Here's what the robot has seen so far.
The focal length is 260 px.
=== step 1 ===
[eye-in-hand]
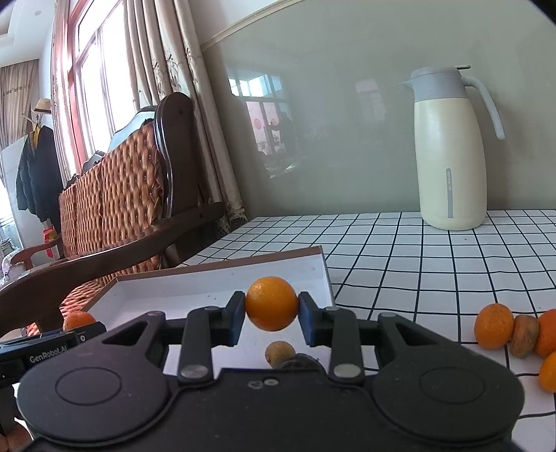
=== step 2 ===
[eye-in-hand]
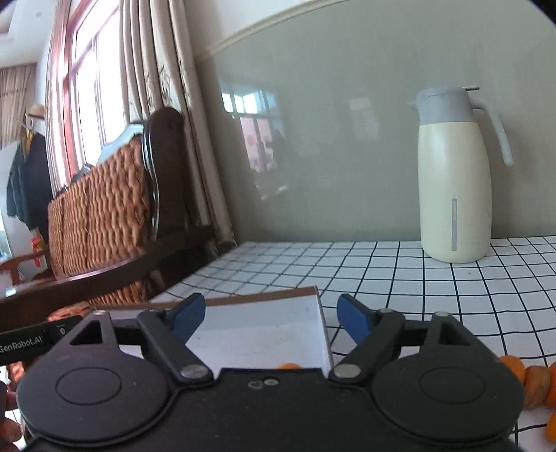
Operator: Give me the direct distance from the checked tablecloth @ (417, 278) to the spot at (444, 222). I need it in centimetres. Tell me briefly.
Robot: The distance is about 9.5 centimetres.
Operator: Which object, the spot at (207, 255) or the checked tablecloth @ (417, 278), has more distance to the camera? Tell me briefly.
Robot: Probably the spot at (207, 255).
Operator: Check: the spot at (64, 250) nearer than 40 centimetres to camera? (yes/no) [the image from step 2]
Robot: No
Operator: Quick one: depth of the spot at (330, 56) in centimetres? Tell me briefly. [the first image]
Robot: I'd say 46.8 centimetres.
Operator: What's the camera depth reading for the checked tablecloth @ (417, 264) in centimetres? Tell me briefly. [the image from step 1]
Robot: It's 30.3 centimetres away.
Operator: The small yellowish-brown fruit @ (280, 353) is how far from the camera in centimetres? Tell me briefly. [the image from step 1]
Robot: Its depth is about 19.5 centimetres.
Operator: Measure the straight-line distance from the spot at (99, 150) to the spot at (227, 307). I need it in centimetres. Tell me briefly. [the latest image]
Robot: Approximately 140.7 centimetres.
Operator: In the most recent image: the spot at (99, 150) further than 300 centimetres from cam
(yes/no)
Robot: No
